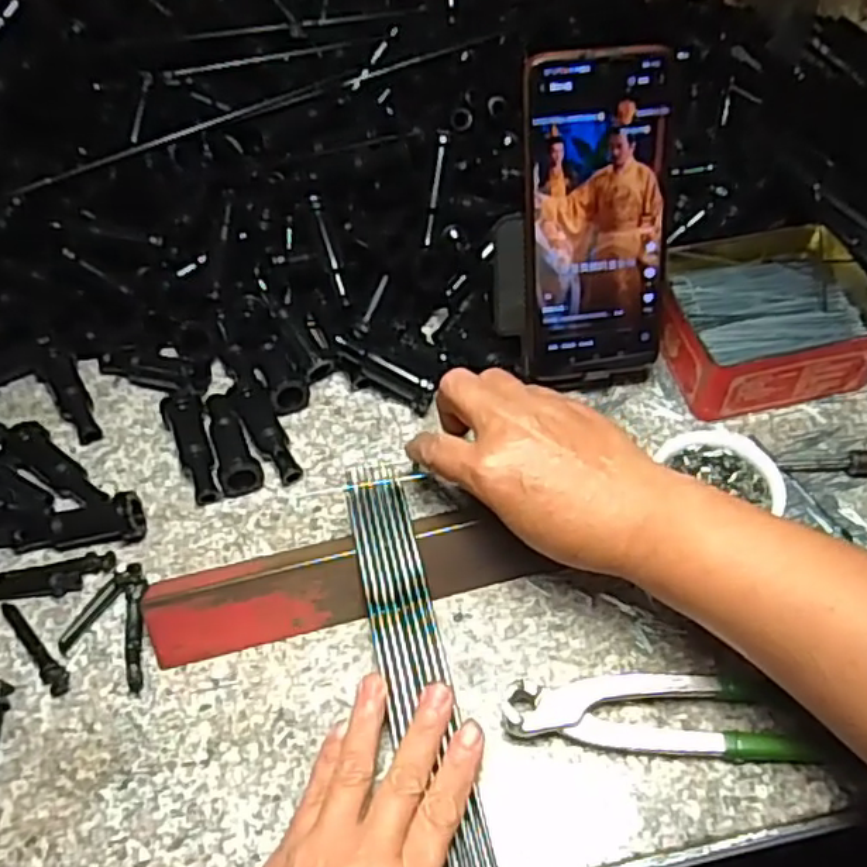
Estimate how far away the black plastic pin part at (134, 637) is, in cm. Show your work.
Opposite edges: (132, 564), (132, 695)
Actual size across the view ≈ 6.6 cm
Size in the image = 695 - 564 = 131 px
Focal length ≈ 820 px
Distance from the camera = focal length · actual size / size in the image = 820 · 6.6 / 131 = 41.3 cm
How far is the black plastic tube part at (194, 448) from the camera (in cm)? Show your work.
Opposite edges: (175, 391), (212, 503)
Actual size across the view ≈ 6.7 cm
Size in the image = √((212 - 175)² + (503 - 391)²) = 118 px
Distance from the camera = focal length · actual size / size in the image = 820 · 6.7 / 118 = 46.6 cm
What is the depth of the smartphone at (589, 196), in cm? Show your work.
Opposite edges: (597, 48), (597, 383)
Actual size across the view ≈ 17.9 cm
Size in the image = 383 - 48 = 335 px
Distance from the camera = focal length · actual size / size in the image = 820 · 17.9 / 335 = 43.8 cm
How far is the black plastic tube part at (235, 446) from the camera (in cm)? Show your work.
Opposite edges: (214, 395), (247, 495)
Actual size across the view ≈ 5.9 cm
Size in the image = √((247 - 214)² + (495 - 395)²) = 105 px
Distance from the camera = focal length · actual size / size in the image = 820 · 5.9 / 105 = 46.1 cm
